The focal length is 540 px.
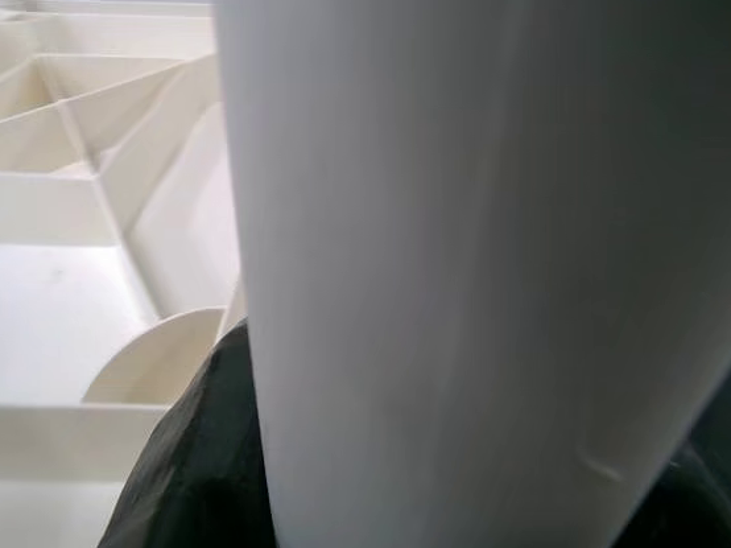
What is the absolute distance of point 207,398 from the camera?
0.064 metres

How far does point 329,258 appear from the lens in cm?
5.1

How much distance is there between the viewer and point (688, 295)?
0.167 feet

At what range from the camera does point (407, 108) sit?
0.140 ft

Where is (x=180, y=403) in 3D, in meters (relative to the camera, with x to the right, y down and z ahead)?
(-0.024, 0.017, 0.069)

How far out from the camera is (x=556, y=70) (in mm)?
39

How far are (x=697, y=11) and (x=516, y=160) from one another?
0.016 m

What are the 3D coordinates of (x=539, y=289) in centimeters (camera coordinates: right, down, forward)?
(1.5, 0.1, 4.7)

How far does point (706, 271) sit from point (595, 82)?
0.075 feet

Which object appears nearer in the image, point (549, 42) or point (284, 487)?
point (549, 42)

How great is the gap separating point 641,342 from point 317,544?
4.0cm

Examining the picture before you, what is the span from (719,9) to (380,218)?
0.096 ft

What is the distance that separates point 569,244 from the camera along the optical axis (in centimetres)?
4.5

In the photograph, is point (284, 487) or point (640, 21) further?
point (284, 487)

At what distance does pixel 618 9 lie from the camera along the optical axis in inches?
1.49

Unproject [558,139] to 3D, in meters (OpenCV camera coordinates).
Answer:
(0.015, -0.011, 0.042)

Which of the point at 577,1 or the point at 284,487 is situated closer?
the point at 577,1

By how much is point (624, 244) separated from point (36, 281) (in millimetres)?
234

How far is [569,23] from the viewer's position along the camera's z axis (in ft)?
0.124

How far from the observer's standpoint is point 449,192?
4.4cm
